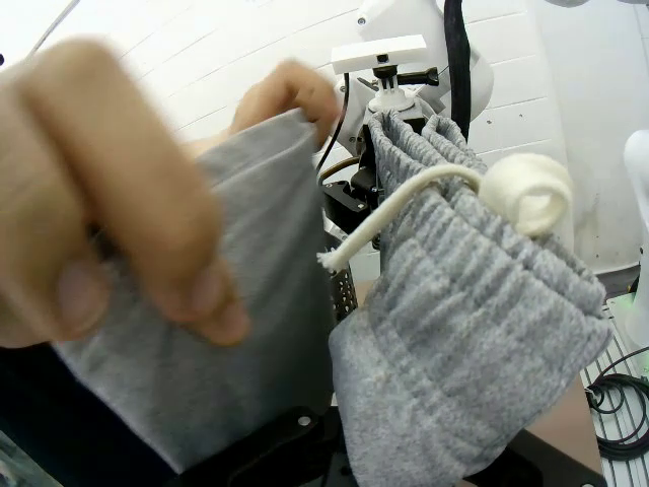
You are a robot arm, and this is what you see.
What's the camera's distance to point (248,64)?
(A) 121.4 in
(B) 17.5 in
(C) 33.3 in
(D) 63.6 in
D

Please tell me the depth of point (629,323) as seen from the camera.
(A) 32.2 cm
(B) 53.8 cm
B

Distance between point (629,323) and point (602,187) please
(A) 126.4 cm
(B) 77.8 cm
A

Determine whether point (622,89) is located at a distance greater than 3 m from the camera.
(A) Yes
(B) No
B

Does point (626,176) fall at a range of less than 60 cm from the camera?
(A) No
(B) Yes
A

